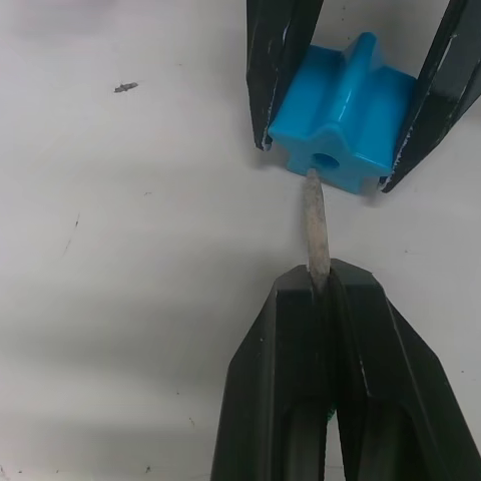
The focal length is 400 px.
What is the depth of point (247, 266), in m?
0.11
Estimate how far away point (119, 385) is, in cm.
10.4
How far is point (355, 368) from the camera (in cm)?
6.3
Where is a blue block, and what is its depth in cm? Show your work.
Position in the image: (349, 120)
Edge pixels: (321, 176), (371, 33)
Span in the image = sqrt((371 - 321)^2 + (176 - 33)^2) = 151 px
Real span: about 3.8 cm
Distance = focal length * real span / span in the image = 400 * 3.8 / 151 = 10.1 cm
